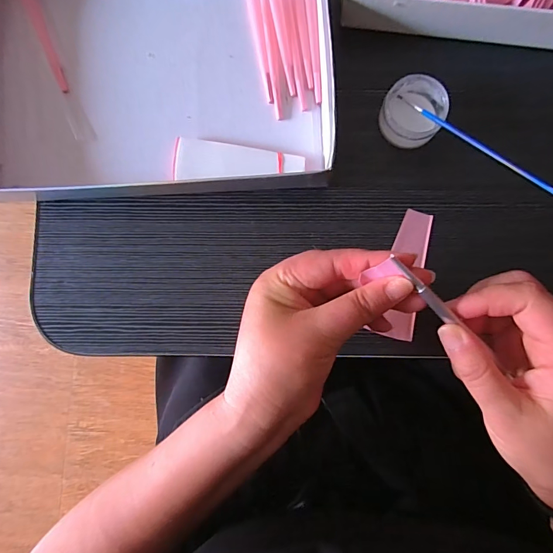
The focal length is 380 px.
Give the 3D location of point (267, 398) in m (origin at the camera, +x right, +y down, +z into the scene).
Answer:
(-0.004, 0.067, 0.210)

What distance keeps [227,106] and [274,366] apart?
0.784 ft

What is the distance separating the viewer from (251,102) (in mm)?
332

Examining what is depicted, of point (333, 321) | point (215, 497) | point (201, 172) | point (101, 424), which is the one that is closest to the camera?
point (333, 321)

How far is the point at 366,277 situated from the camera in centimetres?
22.5

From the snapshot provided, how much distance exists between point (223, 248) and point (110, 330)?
117 millimetres

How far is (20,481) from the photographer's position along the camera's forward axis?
87.0cm

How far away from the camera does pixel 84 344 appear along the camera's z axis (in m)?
0.327

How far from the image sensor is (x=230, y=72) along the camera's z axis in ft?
1.100

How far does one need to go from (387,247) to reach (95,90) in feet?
0.961

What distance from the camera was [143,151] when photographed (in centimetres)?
32.8

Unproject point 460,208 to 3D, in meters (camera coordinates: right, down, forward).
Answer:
(0.160, -0.060, 0.320)

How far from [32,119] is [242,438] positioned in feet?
1.070

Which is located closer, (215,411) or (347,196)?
(215,411)

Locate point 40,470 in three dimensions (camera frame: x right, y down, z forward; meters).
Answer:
(-0.501, 0.410, 0.839)

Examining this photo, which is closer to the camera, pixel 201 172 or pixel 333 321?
pixel 333 321

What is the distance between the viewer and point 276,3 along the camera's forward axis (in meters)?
0.324

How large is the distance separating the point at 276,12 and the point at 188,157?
0.148m

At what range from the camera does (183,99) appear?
1.091 feet

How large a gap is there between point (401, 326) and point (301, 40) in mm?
262

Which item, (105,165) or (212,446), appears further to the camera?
(105,165)

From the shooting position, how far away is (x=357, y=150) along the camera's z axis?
0.326 m

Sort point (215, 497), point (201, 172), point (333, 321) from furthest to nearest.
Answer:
1. point (201, 172)
2. point (215, 497)
3. point (333, 321)
